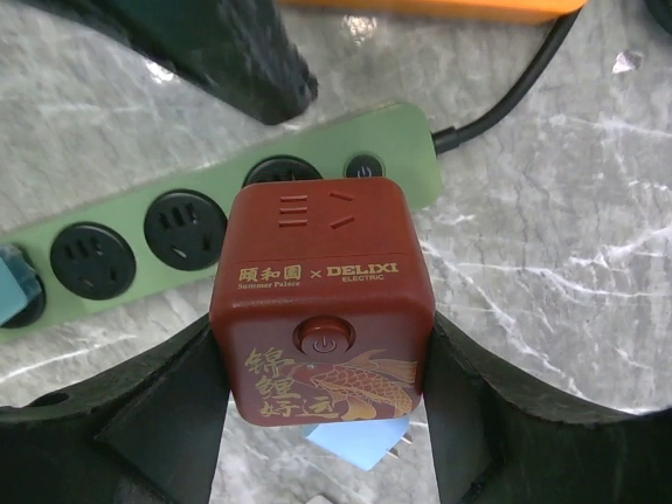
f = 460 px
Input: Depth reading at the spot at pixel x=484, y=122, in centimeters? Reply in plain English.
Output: Looks like 20.2 centimeters.
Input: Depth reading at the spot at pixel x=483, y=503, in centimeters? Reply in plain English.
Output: Looks like 7.7 centimeters.
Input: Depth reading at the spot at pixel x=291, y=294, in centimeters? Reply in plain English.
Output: Looks like 11.0 centimeters.
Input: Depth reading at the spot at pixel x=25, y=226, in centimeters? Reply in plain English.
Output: Looks like 22.6 centimeters.
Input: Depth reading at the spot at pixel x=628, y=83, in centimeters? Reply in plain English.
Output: Looks like 21.1 centimeters.
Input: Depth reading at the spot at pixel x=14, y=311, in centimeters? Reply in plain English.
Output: Looks like 18.6 centimeters.
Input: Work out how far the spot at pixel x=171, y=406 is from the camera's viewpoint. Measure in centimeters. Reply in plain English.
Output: Around 9.4 centimeters.
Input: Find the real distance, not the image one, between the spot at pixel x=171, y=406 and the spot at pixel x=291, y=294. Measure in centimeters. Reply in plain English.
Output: It comes to 3.5 centimeters.
